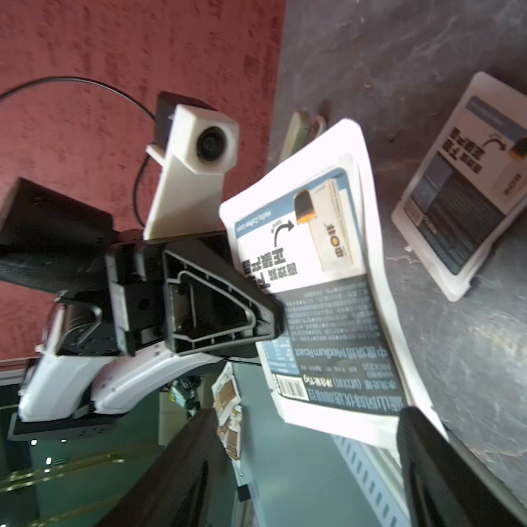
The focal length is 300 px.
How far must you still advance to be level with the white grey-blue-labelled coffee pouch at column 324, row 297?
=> 44 mm
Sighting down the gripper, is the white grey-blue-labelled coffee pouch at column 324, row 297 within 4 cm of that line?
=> Yep
